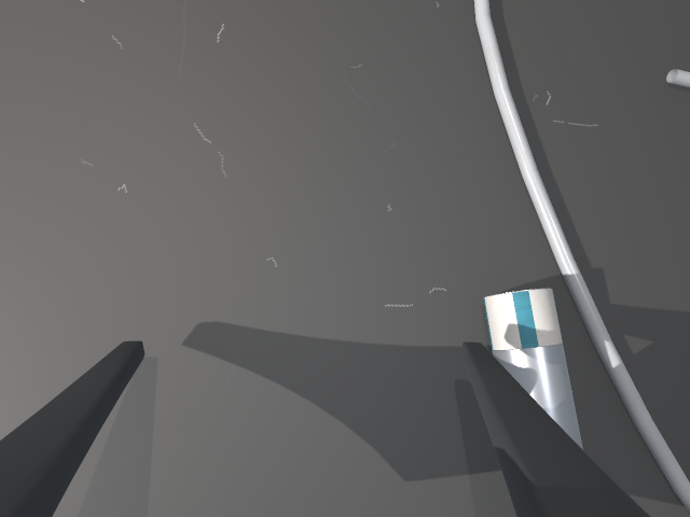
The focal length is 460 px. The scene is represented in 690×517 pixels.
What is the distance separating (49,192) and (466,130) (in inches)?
5.43

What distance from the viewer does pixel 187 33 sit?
0.508ft

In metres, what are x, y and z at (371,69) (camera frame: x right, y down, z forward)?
(0.009, -0.068, 0.166)

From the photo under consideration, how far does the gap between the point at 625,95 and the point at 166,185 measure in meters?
0.180

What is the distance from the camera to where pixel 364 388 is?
14.4cm

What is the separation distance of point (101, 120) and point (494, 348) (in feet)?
0.463

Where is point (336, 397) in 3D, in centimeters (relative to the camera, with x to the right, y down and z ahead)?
(-0.2, 4.3, 14.2)

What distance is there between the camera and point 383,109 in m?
0.164

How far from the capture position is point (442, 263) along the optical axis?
0.517 feet

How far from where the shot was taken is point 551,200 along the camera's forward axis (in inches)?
6.73

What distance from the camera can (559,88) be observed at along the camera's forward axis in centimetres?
18.2

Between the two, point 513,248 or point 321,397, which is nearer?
point 321,397

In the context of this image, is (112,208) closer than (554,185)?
Yes

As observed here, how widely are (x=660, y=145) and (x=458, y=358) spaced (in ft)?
0.404

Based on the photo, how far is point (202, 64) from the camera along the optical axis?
0.154 meters

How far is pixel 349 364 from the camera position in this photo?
0.474 ft
